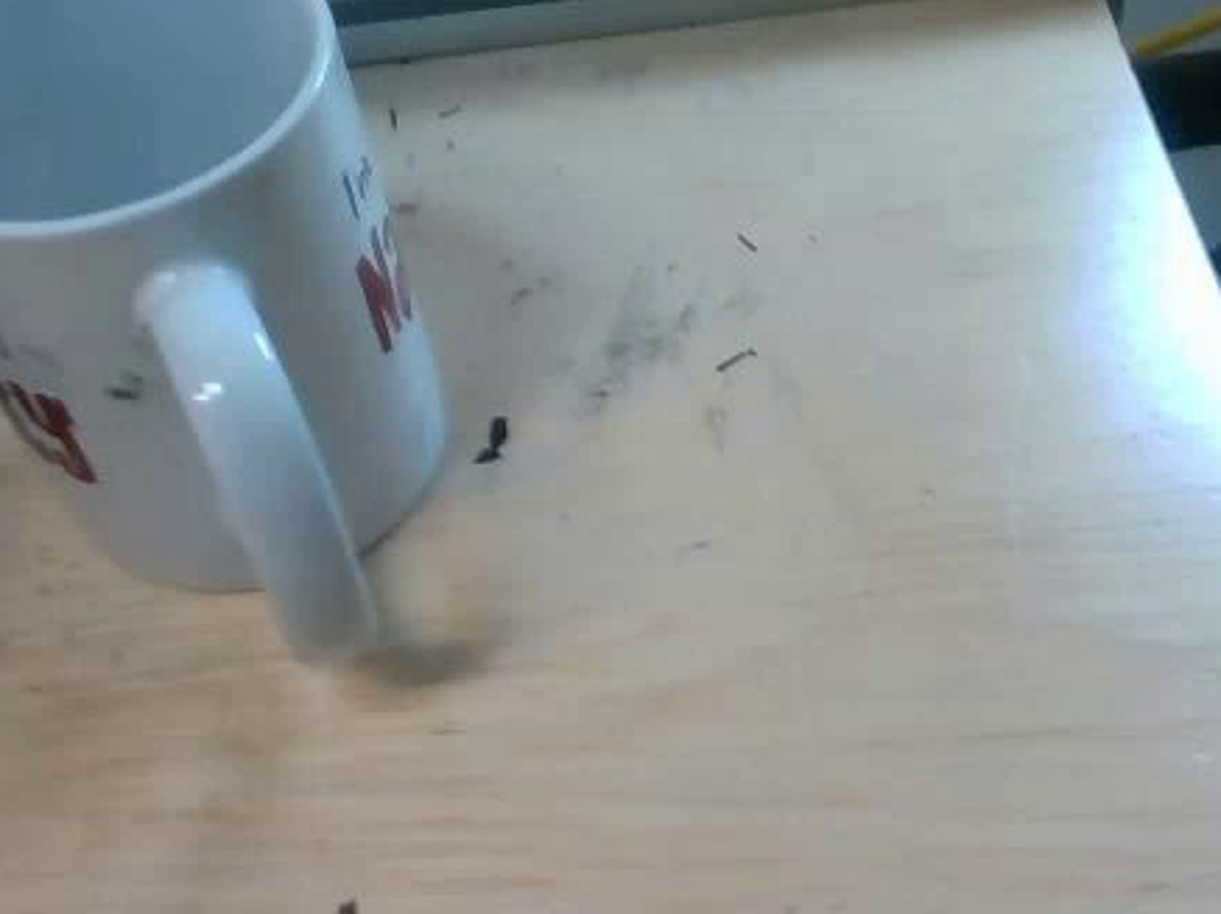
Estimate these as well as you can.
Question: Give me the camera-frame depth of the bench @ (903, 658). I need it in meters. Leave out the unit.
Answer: 0.330

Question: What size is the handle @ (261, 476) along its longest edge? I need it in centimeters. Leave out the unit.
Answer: 7.0

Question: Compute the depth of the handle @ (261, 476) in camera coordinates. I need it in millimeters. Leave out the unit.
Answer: 271

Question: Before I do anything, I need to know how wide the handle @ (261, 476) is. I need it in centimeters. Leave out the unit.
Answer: 1.7

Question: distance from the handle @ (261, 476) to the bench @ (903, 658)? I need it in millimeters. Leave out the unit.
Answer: 125

